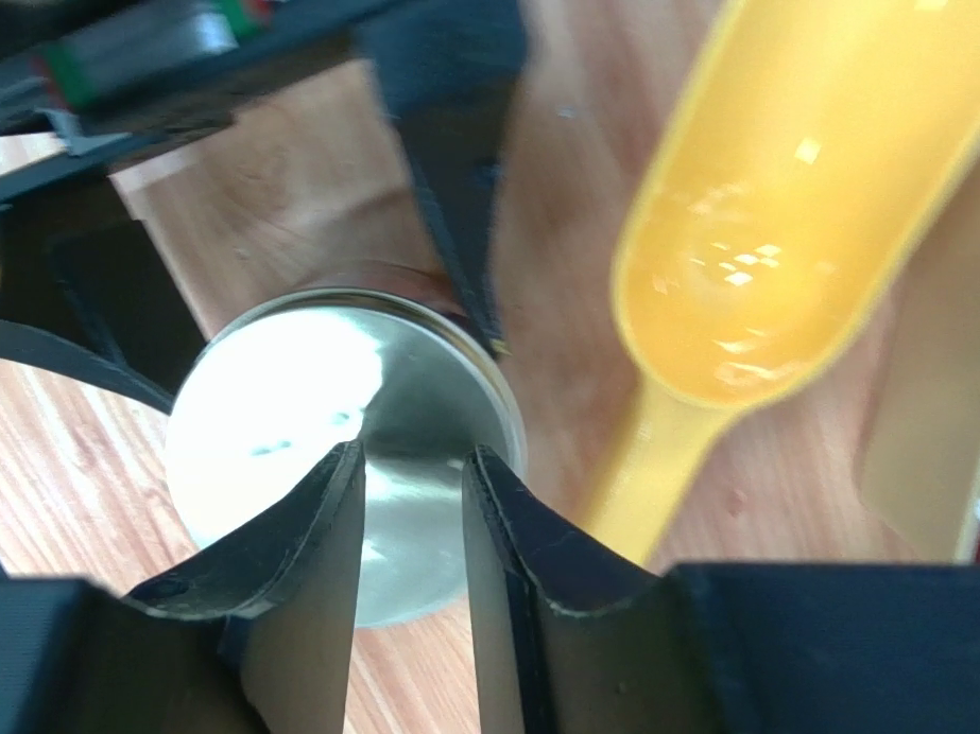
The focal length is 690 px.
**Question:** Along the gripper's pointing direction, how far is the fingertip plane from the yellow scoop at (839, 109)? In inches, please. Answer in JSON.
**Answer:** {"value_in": 2.5}

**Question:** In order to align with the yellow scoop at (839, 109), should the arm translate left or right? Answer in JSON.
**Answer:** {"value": "right"}

